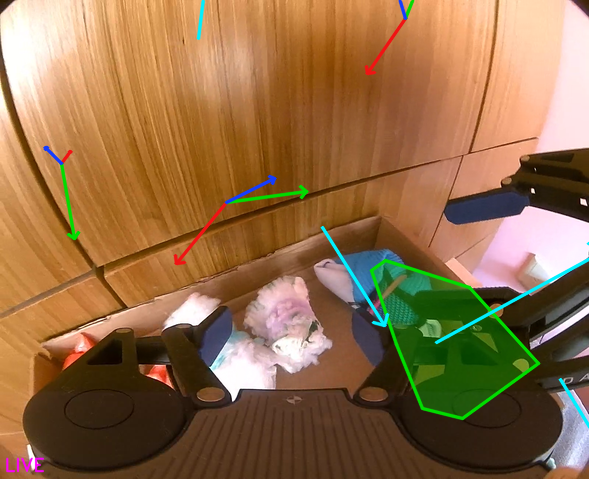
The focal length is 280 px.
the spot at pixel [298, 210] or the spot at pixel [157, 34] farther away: The spot at pixel [298, 210].
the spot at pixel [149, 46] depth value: 0.096 m.
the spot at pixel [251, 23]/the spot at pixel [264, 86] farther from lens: The spot at pixel [264, 86].
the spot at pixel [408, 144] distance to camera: 0.211 m.
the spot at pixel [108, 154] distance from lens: 0.121 m.
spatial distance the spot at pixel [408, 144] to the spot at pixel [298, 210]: 0.112 m.
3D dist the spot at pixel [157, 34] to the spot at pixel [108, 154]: 0.069 m.
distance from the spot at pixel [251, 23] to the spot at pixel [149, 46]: 0.053 m.
